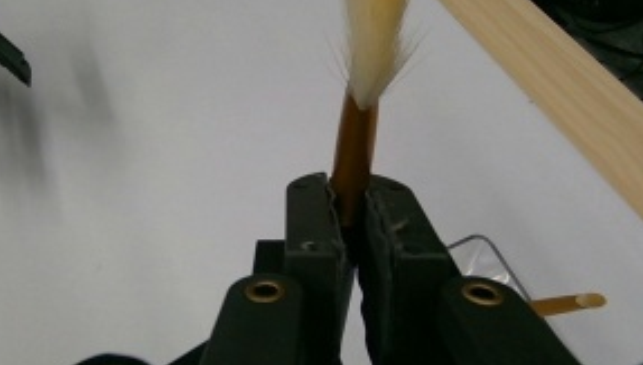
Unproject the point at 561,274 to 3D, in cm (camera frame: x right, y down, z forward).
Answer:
(16.0, 6.1, 33.4)

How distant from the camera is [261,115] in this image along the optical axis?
412 millimetres

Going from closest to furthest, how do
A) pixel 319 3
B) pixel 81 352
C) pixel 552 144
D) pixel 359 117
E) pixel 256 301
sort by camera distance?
pixel 256 301 < pixel 359 117 < pixel 81 352 < pixel 552 144 < pixel 319 3

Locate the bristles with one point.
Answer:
(375, 10)

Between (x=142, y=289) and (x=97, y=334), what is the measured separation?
0.132 feet

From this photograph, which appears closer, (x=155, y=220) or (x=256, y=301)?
(x=256, y=301)

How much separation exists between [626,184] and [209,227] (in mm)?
327

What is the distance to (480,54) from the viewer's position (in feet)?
1.441

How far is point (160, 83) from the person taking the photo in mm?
436

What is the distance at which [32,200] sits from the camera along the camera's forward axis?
378 mm

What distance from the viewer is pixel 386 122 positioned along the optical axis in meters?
0.403

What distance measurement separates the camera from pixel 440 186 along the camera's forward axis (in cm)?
36.9

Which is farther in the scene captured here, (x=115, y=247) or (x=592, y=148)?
(x=592, y=148)

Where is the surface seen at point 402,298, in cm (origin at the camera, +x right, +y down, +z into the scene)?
(1.2, 1.8, 7.6)

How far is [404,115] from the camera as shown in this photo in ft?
1.332

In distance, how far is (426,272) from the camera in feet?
0.247

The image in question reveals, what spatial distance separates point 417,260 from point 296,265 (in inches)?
0.73

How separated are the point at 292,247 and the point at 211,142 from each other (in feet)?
1.102
